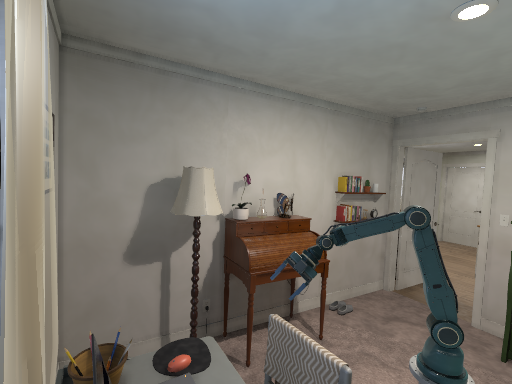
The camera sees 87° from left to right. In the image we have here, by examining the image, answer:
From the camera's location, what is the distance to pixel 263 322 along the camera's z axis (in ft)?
9.27

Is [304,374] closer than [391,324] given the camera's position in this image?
Yes

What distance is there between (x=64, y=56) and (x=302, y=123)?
212.9 cm

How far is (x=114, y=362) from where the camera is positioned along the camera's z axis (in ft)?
3.33

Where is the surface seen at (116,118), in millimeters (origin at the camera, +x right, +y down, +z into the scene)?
(-1050, -553, 2019)

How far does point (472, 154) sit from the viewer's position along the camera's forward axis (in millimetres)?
6789

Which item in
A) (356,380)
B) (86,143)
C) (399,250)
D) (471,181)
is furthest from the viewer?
(471,181)

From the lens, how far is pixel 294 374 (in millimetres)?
1064

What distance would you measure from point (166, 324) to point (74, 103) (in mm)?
1885

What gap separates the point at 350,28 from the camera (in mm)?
1609

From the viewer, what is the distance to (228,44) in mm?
1869

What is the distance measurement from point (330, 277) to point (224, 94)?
96.46 inches

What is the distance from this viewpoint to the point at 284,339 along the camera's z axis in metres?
1.12

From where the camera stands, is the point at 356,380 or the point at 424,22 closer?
the point at 424,22

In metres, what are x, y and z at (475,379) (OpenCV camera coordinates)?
(1.743, 1.489, 2.129)

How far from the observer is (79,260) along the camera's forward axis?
195.9cm

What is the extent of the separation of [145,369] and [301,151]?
7.891 ft

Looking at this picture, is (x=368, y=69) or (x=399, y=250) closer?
(x=368, y=69)

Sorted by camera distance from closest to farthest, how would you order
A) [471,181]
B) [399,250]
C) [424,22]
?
[424,22], [399,250], [471,181]

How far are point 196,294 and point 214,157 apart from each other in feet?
3.85

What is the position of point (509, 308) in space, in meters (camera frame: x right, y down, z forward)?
(2.212, 1.017, 2.340)

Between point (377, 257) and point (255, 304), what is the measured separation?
2.00m

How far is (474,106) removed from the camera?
2.94m
